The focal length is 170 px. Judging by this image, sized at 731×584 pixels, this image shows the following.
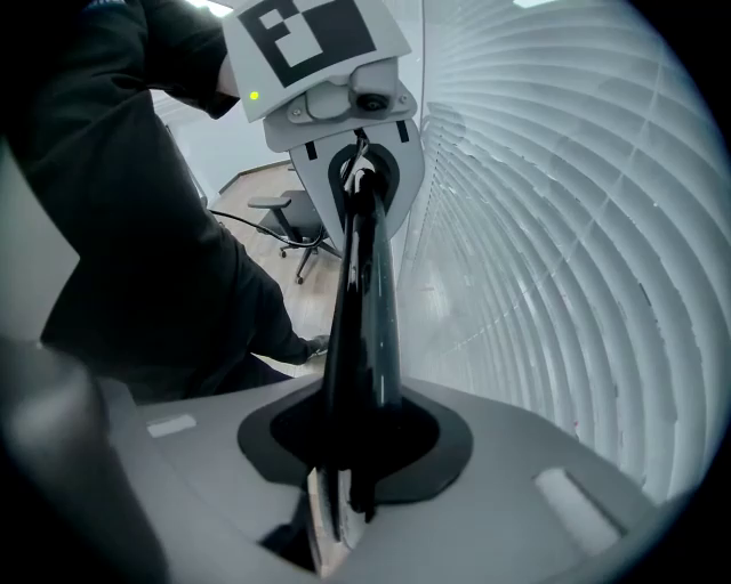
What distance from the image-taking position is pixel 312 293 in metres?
1.23

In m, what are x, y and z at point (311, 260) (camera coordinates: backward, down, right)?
(-1.387, -0.229, -0.429)

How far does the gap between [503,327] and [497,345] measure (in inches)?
1.27

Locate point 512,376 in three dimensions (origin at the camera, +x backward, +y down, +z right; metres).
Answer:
(-0.179, 0.124, 0.207)

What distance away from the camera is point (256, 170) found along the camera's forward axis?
9.479 ft

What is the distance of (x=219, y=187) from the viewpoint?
2661mm

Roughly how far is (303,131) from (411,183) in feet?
0.29

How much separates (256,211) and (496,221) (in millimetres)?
2559

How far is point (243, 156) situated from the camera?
8.607 feet

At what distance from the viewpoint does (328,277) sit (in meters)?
1.29

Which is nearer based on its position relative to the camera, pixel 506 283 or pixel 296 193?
pixel 506 283

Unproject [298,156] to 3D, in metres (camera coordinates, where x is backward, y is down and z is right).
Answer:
(-0.103, -0.095, -0.047)

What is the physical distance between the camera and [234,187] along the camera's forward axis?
264.5 centimetres

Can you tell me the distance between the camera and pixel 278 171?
2671mm

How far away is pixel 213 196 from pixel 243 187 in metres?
0.68

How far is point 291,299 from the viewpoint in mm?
1223

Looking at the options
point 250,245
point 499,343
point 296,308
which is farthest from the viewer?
point 250,245

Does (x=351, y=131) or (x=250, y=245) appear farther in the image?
(x=250, y=245)

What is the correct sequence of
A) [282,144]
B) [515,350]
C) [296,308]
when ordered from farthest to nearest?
1. [296,308]
2. [515,350]
3. [282,144]

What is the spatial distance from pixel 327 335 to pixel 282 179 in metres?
2.74

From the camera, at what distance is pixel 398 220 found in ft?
0.46

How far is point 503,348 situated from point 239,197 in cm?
350.6
